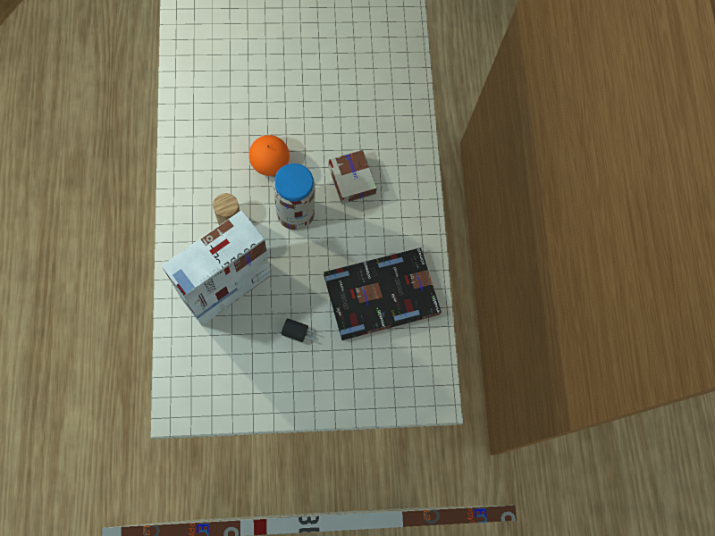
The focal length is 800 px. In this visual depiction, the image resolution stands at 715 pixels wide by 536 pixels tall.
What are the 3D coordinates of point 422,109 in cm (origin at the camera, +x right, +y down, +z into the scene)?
(12.6, -30.9, 155.6)

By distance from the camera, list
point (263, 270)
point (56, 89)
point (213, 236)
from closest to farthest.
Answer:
point (213, 236), point (263, 270), point (56, 89)

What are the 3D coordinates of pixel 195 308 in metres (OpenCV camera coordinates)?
(-0.264, 0.066, 1.299)

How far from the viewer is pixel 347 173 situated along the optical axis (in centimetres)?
147.4

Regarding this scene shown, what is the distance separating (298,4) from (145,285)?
1.039 metres

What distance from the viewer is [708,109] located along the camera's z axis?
0.988 m

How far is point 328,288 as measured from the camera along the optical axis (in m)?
1.420

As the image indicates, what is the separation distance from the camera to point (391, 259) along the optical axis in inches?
56.80

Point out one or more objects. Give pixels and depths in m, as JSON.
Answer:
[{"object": "jar", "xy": [294, 196], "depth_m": 1.323}, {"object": "box", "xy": [220, 267], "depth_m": 1.226}, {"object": "charger", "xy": [296, 330], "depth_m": 1.387}, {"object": "cylinder", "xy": [225, 207], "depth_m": 1.388}]

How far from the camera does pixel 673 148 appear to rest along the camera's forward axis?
1.083 m

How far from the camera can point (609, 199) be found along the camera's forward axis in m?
1.314

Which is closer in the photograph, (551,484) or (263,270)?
(263,270)

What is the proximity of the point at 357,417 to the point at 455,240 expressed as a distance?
44.31 inches

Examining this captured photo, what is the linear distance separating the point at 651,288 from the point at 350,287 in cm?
51.2

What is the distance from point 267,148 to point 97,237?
1097 mm

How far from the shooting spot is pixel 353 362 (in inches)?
55.27

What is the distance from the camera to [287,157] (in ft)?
4.784

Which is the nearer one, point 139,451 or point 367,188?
point 367,188
